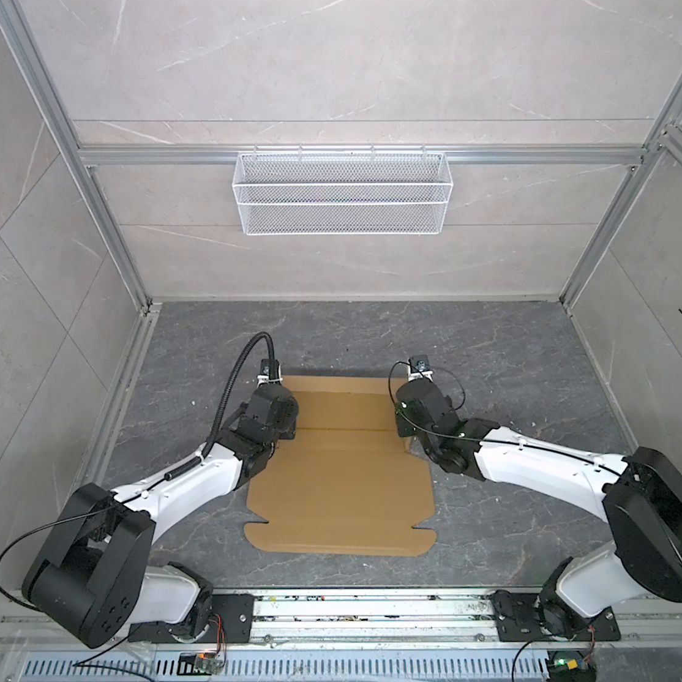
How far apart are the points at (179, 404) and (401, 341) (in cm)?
56.1
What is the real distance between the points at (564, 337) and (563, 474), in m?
0.746
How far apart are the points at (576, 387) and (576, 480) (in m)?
0.638
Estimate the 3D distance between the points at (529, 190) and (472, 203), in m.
0.126
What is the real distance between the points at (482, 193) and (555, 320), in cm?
42.2
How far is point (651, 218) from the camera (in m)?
0.962
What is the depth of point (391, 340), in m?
1.145
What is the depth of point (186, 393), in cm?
104.2
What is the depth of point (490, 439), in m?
0.617
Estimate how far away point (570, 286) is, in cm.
123.3
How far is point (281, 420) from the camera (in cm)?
71.0
